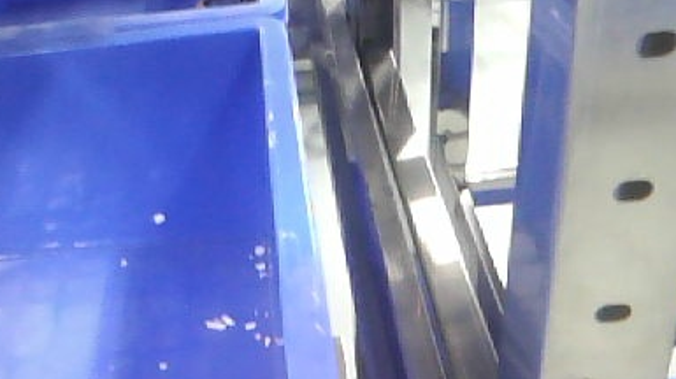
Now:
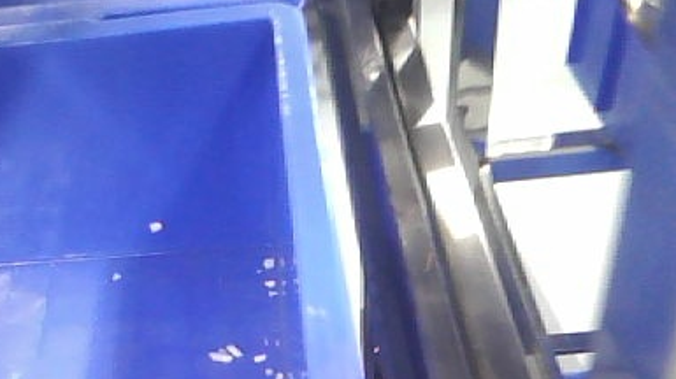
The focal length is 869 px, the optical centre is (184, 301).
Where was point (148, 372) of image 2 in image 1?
[151, 340]
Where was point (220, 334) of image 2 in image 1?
[215, 306]
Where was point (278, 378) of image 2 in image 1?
[266, 341]
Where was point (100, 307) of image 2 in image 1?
[109, 289]
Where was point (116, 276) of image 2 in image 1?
[124, 261]
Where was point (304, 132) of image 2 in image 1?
[282, 112]
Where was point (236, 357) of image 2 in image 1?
[229, 325]
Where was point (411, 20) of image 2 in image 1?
[391, 52]
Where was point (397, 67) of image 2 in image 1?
[379, 95]
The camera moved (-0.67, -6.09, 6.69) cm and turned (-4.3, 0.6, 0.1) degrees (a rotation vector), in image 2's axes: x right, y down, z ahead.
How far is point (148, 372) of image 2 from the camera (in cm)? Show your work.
Match in image 1: (151, 340)
Lens distortion: small
Corrected for the turn = (151, 340) rotated by (4.3, -0.6, -0.1) degrees = (142, 275)
Shift in y = 275 - 372 = -97 px
Pixels from centre = 275 - 301 = -26 px
Depth = (focal length * move down - pixels from centre * move ahead) / shift = (869 * (-6.09) - (-26) * 6.69) / (-97) = (-5292.21 - (-173.94)) / (-97) = -5118.27 / (-97) = 52.8 cm
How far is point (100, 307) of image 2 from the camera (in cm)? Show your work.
Match in image 1: (109, 289)
Lens distortion: small
Corrected for the turn = (109, 289) rotated by (4.3, -0.6, -0.1) degrees = (99, 224)
Shift in y = 224 - 307 = -83 px
Pixels from centre = 224 - 301 = -77 px
Depth = (focal length * move down - pixels from centre * move ahead) / shift = (869 * (-6.09) - (-77) * 6.69) / (-83) = (-5292.21 - (-515.13)) / (-83) = -4777.08 / (-83) = 57.6 cm
